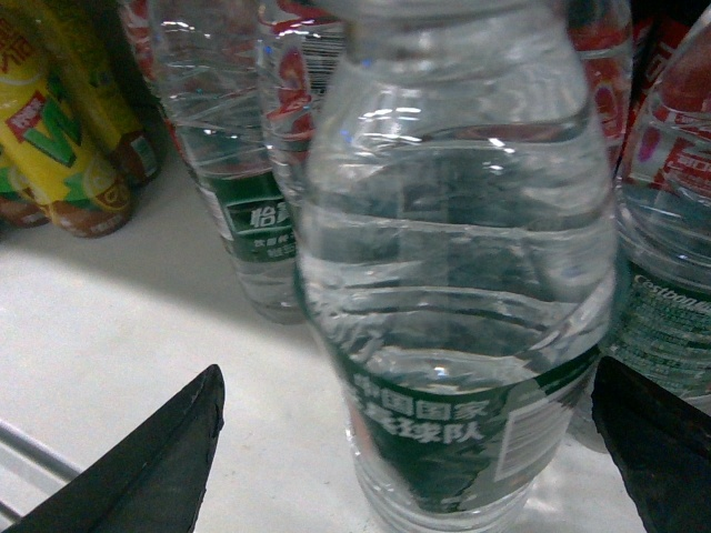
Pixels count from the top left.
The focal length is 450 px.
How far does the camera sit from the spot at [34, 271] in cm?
Approx. 35.8 centimetres.
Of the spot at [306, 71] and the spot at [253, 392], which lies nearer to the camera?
The spot at [306, 71].
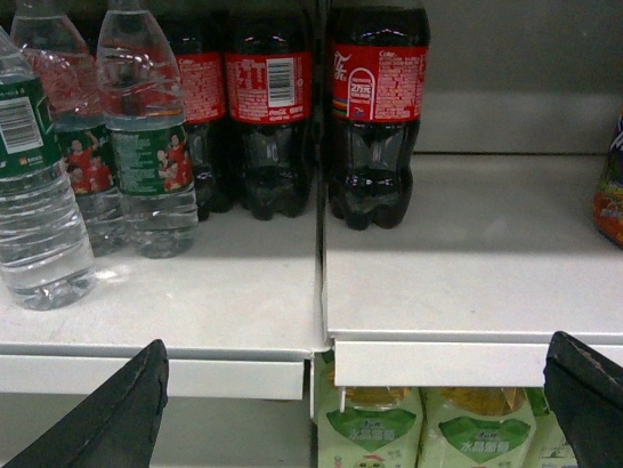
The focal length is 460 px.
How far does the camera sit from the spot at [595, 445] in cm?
Approx. 8.2 centimetres.
